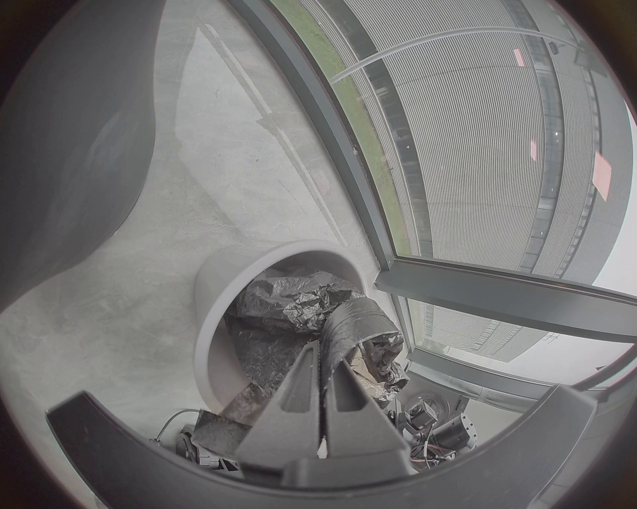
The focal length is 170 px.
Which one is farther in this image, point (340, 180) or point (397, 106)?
point (340, 180)

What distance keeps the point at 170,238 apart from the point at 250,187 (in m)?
0.18

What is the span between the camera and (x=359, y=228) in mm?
616

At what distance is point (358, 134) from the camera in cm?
45.4

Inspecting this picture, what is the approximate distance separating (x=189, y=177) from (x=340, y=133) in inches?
15.77

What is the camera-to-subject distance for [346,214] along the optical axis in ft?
1.82

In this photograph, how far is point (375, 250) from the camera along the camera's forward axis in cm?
69.7

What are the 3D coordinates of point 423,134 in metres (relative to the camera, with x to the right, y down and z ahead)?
(0.283, -0.333, 0.360)

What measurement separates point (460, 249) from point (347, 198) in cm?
47.3

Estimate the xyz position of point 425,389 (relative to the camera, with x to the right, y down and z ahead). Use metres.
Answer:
(1.227, 1.531, 1.464)

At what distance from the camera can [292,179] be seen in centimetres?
39.8

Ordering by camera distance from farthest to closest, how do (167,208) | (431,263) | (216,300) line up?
(431,263), (167,208), (216,300)

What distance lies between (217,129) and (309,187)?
25.9cm

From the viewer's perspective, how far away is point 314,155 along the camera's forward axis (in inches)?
16.97

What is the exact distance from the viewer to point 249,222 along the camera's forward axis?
0.35 metres

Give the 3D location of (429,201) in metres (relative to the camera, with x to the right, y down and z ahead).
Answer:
(0.370, -0.185, 0.501)

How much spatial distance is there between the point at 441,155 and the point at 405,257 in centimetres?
47.2

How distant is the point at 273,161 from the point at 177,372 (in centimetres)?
52.3

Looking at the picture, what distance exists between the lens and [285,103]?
0.34 meters

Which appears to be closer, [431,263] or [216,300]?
[216,300]

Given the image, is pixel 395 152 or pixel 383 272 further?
pixel 383 272

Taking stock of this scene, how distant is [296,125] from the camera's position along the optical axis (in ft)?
1.23

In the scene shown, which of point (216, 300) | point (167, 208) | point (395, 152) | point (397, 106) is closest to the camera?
point (216, 300)
